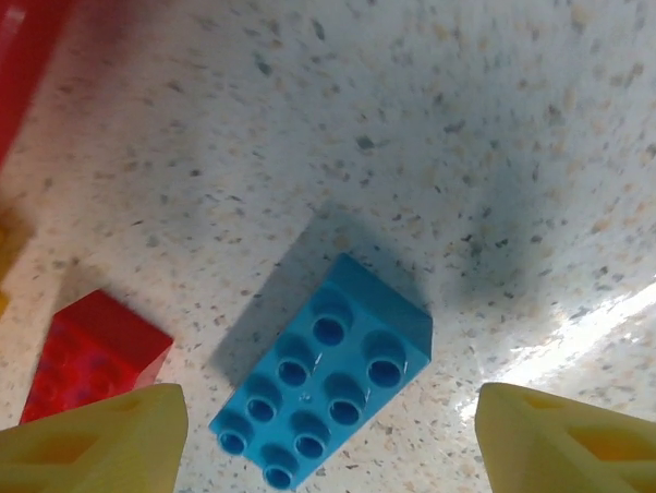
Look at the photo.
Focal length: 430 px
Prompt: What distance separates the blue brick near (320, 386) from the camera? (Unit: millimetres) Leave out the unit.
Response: 109

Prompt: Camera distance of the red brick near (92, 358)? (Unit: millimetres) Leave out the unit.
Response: 126

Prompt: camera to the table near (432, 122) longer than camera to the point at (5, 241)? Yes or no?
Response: No.

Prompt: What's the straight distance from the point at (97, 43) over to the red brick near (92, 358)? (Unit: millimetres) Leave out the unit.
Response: 90

